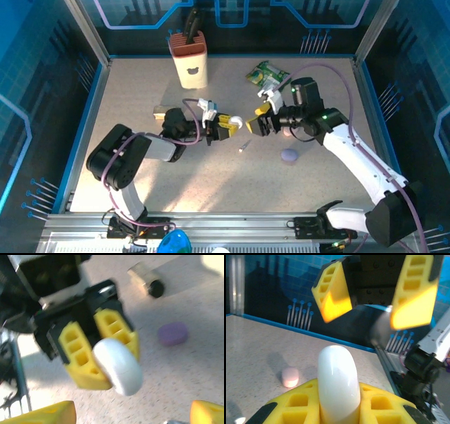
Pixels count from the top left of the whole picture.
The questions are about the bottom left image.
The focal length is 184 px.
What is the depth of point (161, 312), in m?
0.421
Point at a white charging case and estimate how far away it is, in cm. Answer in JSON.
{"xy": [118, 365], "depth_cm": 12.7}
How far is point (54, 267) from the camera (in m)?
0.133
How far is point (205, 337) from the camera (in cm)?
35.7
